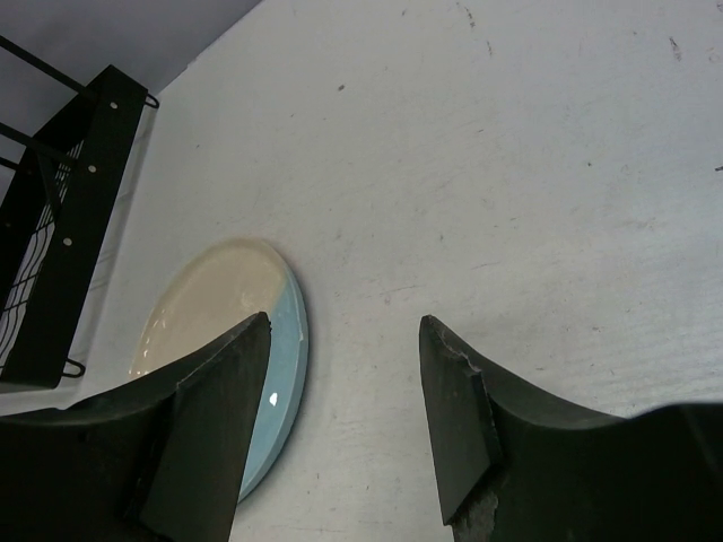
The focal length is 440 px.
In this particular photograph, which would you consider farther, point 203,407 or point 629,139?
point 629,139

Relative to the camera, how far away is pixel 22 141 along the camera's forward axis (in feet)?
1.501

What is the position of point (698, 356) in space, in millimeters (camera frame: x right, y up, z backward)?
(126, -29, -163)

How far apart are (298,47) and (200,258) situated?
224mm

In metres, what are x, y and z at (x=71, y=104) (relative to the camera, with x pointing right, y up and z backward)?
(-0.416, 0.248, -0.627)

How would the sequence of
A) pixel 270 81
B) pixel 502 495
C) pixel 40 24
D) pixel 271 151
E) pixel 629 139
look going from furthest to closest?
pixel 40 24 → pixel 270 81 → pixel 271 151 → pixel 629 139 → pixel 502 495

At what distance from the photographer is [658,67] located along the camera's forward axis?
20.9 centimetres

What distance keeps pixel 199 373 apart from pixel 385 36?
1.099 feet

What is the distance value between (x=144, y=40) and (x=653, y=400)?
0.699m

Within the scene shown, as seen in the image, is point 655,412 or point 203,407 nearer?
point 655,412

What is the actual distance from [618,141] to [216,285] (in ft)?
0.966

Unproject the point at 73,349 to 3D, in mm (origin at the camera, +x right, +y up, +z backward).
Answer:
(-334, -83, -509)

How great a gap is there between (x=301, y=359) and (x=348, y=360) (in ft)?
0.104

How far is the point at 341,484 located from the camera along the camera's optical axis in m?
0.237

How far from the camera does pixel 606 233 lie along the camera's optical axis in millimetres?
198

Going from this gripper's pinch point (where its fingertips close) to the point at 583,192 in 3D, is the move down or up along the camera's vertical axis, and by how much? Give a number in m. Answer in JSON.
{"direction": "up", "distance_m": 0.057}

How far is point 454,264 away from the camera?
9.48 inches

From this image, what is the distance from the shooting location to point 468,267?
23.5 centimetres

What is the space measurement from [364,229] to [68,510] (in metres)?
0.248

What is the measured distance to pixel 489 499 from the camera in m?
0.070

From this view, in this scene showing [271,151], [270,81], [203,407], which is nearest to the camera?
[203,407]

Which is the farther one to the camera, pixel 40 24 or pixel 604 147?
pixel 40 24

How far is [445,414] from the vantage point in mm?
103

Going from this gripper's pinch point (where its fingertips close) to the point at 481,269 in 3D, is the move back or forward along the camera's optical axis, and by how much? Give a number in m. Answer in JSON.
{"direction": "forward", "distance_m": 0.081}

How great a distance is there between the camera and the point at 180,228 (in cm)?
44.9

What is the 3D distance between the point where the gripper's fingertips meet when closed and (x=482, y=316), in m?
0.098

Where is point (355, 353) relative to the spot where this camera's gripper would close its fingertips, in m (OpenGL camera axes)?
(0.002, -0.028, -0.112)
